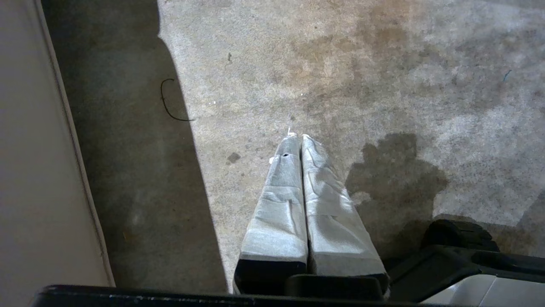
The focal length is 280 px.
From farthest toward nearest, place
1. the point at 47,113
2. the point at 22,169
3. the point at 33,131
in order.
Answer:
the point at 47,113
the point at 33,131
the point at 22,169

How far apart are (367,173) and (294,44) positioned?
0.937ft

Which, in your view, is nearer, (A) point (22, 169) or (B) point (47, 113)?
(A) point (22, 169)

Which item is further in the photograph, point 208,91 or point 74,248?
point 208,91

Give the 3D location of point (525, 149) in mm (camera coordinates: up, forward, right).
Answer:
(15, 528, 491)

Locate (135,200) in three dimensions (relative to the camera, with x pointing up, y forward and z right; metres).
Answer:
(-0.087, 0.552, -0.276)

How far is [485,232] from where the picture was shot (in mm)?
470

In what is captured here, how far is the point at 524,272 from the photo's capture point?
12.73 inches

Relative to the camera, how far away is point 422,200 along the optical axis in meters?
0.541

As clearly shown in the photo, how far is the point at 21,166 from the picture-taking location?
297 mm

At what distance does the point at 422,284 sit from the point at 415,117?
303 millimetres

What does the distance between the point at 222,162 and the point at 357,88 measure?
0.975 ft

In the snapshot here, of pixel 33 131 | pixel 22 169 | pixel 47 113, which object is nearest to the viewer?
pixel 22 169

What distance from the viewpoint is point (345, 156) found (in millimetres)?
536

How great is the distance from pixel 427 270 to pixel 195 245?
413 millimetres

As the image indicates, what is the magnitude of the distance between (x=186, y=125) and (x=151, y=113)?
0.239 feet

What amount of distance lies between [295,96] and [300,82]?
0.090 ft

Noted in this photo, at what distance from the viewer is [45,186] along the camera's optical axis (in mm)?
324

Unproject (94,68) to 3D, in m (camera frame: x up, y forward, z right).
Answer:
(0.173, 0.530, -0.345)

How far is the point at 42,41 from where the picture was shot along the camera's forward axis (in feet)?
1.200

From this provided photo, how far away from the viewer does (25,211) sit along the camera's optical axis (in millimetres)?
292

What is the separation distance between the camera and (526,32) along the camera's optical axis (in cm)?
50.8

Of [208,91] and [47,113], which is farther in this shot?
[208,91]
